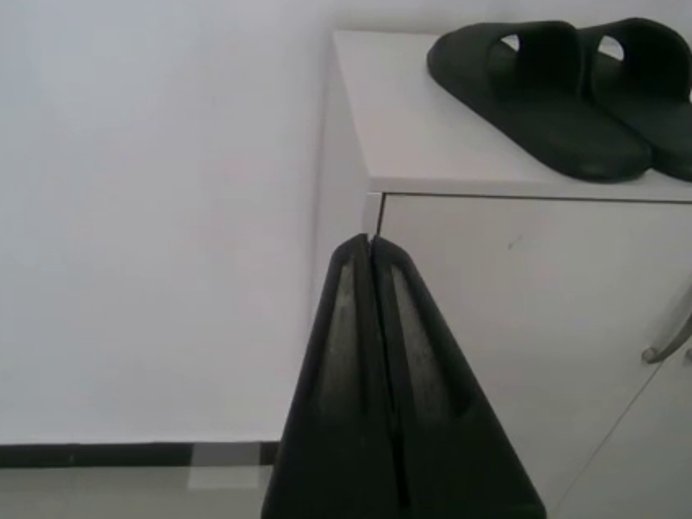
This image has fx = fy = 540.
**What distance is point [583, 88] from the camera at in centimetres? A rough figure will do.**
36

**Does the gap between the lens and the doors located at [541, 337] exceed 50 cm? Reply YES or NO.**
NO

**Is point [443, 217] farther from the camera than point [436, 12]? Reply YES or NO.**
NO

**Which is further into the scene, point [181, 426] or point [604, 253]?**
point [181, 426]

